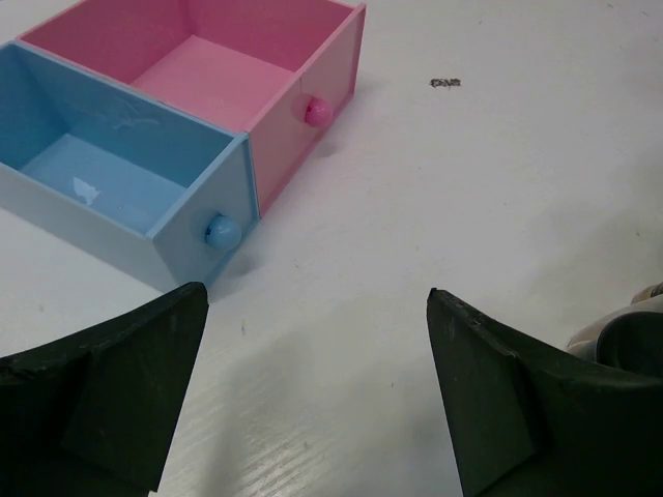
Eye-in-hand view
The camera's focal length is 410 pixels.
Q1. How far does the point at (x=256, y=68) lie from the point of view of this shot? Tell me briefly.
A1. 35 centimeters or so.

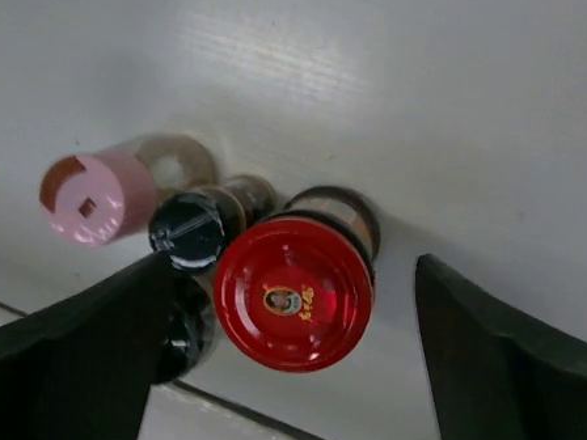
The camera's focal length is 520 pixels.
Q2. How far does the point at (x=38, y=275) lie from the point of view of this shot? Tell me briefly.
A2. 39 centimeters or so.

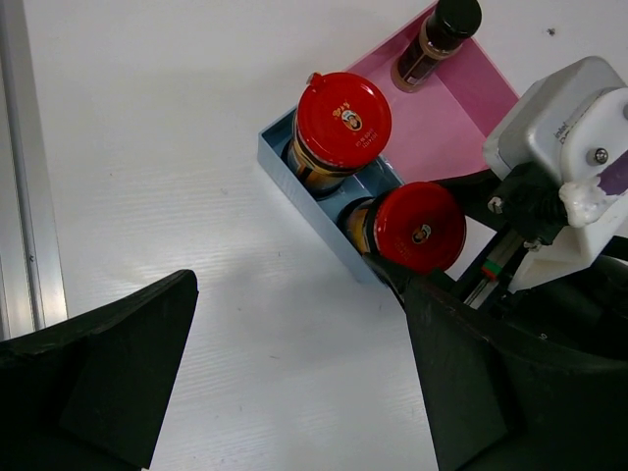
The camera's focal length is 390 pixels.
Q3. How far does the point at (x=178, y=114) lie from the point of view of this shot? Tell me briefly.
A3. 37 centimeters or so.

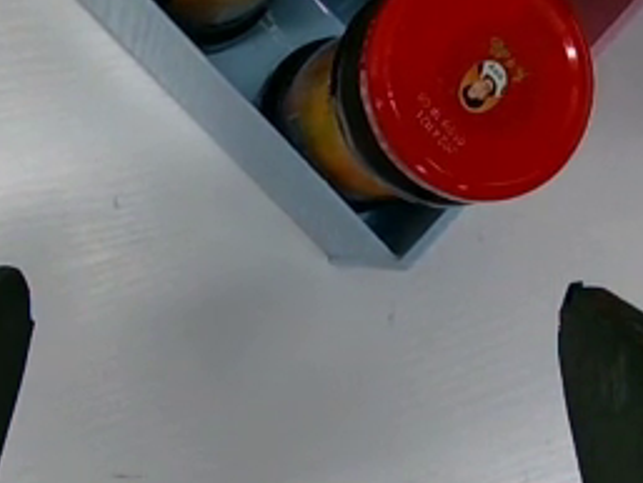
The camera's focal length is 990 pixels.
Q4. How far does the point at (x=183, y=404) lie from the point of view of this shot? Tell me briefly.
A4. 37 centimeters or so.

